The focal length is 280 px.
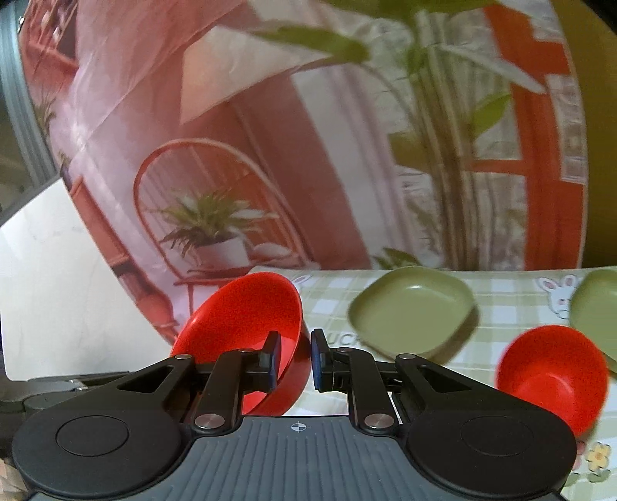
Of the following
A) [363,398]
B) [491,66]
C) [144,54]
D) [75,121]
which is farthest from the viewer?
[75,121]

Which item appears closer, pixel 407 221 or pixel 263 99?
pixel 263 99

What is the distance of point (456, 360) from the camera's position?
10.69 inches

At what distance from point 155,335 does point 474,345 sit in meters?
1.177

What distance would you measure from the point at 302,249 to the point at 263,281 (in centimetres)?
39.1

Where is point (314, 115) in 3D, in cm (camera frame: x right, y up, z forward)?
(2.8, 22.0, 37.0)

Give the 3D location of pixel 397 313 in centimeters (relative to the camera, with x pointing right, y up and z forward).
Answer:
(13.5, -5.9, 36.2)

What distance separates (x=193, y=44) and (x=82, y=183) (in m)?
0.565

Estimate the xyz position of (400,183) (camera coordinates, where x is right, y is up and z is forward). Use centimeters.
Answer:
(15.5, 12.7, 39.5)

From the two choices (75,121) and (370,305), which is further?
(75,121)

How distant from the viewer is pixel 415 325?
1.100ft

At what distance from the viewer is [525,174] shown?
0.282m

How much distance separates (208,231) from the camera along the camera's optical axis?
62.6 centimetres

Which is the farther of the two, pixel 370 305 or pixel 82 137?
pixel 82 137

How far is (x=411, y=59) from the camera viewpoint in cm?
26.5

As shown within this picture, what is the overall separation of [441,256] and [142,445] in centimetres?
49.1

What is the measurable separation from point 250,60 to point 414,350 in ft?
1.470

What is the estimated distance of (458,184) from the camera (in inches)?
13.73

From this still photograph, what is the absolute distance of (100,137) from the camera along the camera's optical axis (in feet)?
1.714

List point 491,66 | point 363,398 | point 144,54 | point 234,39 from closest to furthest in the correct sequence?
point 363,398 < point 491,66 < point 234,39 < point 144,54

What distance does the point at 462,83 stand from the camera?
0.839 feet

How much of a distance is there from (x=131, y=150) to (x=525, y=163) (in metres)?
0.723

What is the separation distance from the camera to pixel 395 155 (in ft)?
1.206
